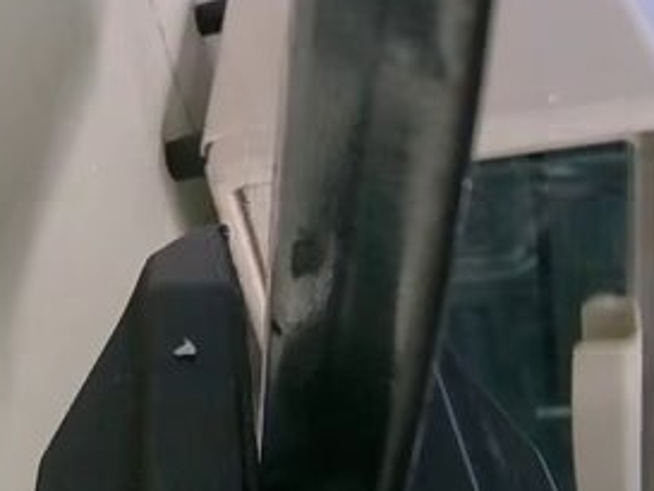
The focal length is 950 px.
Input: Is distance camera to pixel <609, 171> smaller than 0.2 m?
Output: no
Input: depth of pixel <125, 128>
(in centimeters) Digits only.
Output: 32.9
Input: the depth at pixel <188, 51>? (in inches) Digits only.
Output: 17.3
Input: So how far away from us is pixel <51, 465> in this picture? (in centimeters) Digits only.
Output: 6.7
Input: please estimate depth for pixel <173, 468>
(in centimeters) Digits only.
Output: 6.6
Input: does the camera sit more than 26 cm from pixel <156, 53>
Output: yes
